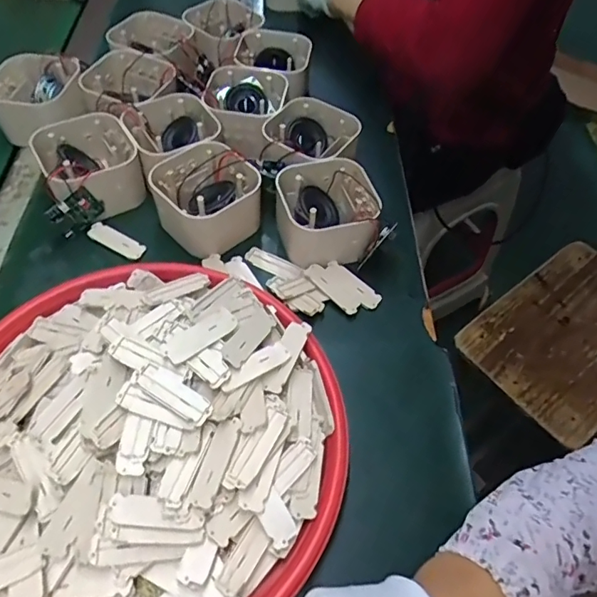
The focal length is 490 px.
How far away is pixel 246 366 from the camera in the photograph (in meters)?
0.367

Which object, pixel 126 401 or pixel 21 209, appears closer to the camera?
pixel 126 401

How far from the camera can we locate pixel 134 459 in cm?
32.9

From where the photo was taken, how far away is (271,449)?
1.108 ft

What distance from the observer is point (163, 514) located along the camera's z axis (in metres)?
0.319

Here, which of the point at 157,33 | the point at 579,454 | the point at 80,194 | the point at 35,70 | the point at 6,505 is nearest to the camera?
the point at 6,505

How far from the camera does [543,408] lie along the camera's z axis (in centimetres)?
66.6

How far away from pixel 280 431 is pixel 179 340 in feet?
0.324

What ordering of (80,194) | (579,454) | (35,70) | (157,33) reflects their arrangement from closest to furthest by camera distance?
(579,454)
(80,194)
(35,70)
(157,33)

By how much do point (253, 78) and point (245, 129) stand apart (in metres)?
0.086

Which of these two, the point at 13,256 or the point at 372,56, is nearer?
the point at 13,256

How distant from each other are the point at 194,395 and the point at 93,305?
12.0 cm

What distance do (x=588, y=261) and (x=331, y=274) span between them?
1.850 ft

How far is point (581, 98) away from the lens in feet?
7.855

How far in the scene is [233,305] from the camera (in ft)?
1.323

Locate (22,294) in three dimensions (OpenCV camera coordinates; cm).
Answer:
(-25.1, -0.4, 44.8)

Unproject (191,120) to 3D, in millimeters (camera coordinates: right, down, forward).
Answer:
(-111, -186, 516)

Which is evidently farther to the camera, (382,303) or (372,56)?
(372,56)

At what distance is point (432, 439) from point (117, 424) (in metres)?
0.247

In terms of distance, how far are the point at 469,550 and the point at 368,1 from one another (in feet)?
2.022

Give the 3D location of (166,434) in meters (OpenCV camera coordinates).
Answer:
(-0.091, 0.094, 0.339)

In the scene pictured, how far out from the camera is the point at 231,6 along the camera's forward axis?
652 millimetres

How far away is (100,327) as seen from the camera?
1.199 ft
